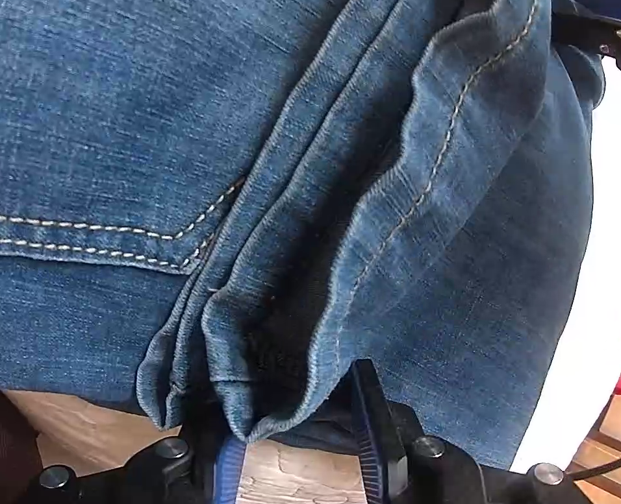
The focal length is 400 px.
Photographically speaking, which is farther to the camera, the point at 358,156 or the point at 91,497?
the point at 358,156

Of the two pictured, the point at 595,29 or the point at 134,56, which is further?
the point at 595,29

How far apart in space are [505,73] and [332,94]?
1.97 inches

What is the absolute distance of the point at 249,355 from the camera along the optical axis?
9.9cm

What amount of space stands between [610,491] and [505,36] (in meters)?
2.527

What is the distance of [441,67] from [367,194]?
0.123ft

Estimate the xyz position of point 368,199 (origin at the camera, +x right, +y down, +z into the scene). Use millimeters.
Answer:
(13, -12, 89)

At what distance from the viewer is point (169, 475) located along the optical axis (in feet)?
0.217

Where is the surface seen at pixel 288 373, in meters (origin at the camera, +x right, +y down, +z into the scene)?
(-0.005, 0.031, 0.099)

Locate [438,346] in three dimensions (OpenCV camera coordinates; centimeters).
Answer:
(4.2, 3.1, 12.5)

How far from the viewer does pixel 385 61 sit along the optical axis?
0.087 meters

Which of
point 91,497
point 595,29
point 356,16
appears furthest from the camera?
point 595,29

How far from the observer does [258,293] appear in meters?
0.098

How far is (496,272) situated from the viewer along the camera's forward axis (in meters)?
0.127

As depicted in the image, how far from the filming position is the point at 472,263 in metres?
0.122

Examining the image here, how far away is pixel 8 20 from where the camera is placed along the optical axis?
0.053 m

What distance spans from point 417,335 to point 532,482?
64 mm

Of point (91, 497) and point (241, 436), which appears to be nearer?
point (91, 497)

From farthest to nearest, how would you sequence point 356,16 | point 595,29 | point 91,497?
point 595,29, point 356,16, point 91,497

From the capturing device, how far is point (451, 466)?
2.65 inches

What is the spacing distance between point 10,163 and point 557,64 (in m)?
0.190

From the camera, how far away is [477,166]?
0.101 metres

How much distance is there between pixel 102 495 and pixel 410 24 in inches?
4.91
